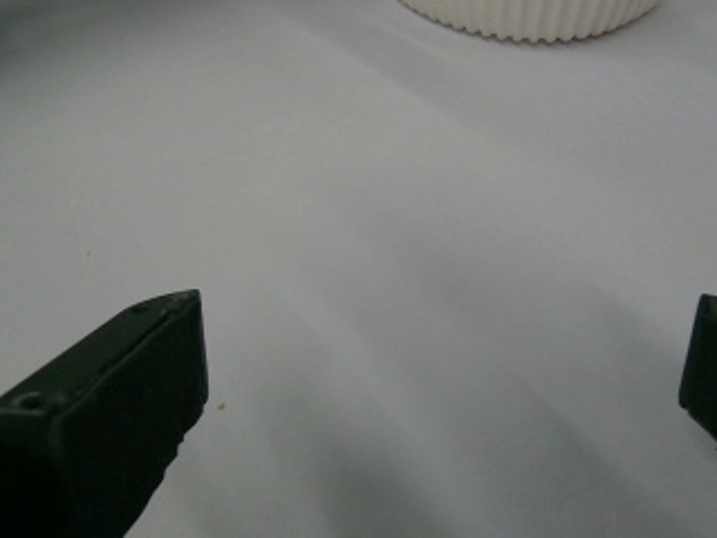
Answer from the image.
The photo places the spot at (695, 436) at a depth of 10.8 centimetres.
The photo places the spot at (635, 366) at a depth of 12.0 centimetres.
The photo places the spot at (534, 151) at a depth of 17.0 centimetres.
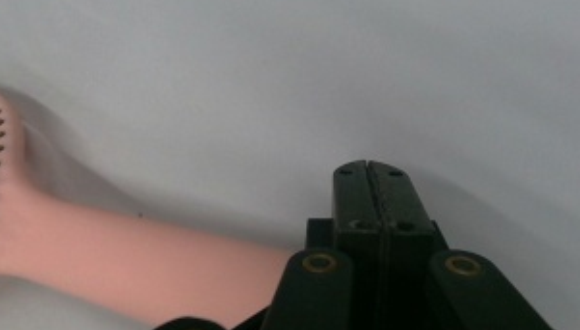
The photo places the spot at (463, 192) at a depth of 11.7 centimetres.
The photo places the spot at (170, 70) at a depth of 13.7 centimetres.
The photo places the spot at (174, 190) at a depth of 12.7 centimetres.
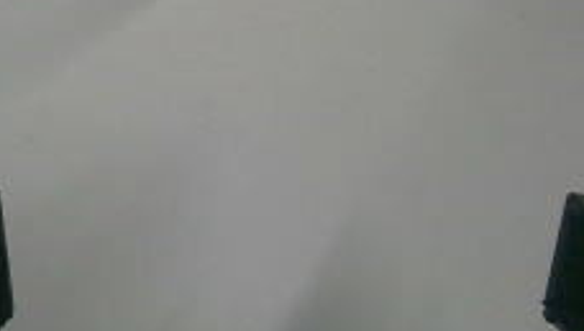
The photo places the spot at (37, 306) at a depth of 13.5 centimetres.
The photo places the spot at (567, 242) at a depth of 8.8 centimetres.
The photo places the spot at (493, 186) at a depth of 20.6 centimetres.
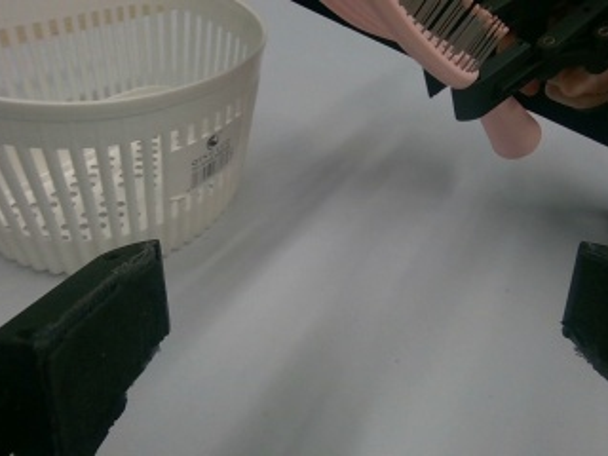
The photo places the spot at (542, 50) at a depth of 18.1 centimetres.
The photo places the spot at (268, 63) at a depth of 41.2 centimetres.
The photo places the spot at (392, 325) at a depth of 22.7 centimetres.
